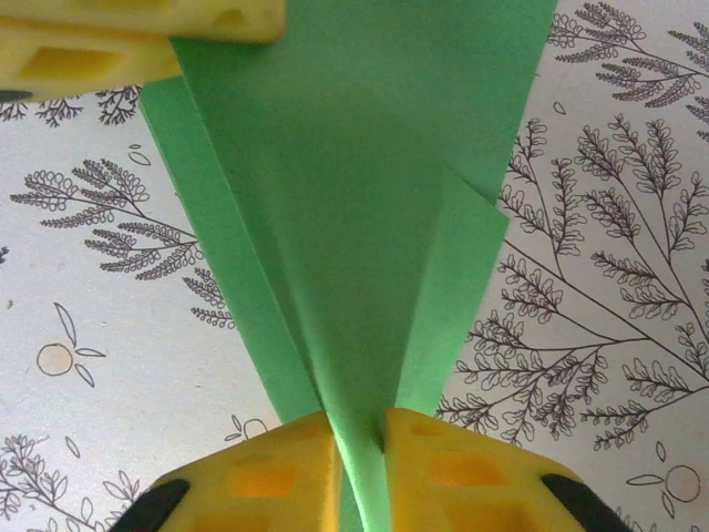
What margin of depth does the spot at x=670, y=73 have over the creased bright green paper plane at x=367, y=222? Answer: About 0.026 m
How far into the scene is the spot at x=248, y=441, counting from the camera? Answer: About 0.076 m
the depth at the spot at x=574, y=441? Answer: About 0.109 m
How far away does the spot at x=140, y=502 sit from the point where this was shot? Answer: About 0.058 m
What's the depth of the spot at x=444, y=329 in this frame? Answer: About 0.106 m
